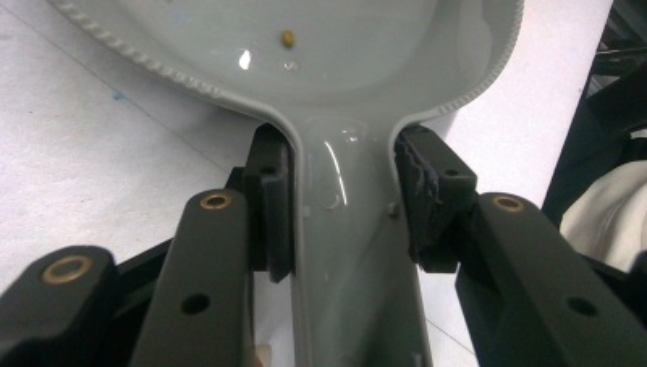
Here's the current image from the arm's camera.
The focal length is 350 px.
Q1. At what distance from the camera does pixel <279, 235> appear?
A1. 8 cm.

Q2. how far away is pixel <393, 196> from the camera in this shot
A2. 9 cm.

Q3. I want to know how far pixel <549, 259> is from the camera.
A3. 6 cm.

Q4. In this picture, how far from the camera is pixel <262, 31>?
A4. 12 cm.

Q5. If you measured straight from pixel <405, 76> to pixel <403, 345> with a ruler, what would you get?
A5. 9 cm.

